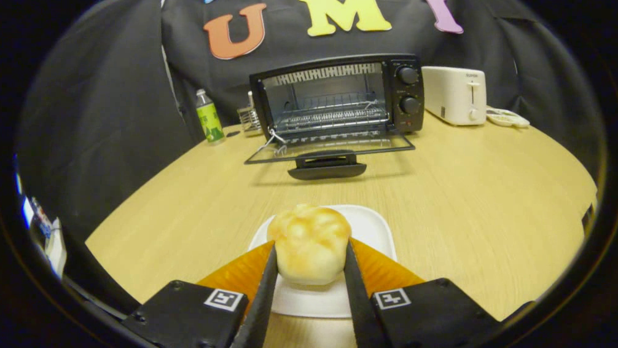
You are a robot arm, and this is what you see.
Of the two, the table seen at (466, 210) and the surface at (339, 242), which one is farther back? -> The table seen at (466, 210)
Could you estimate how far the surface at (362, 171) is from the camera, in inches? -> ~11 inches
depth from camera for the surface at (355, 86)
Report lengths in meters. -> ~0.52 meters
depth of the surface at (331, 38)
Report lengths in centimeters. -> ~60 centimeters
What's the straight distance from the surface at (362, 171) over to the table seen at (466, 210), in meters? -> ~0.16 meters
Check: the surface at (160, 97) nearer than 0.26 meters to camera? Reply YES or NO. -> NO
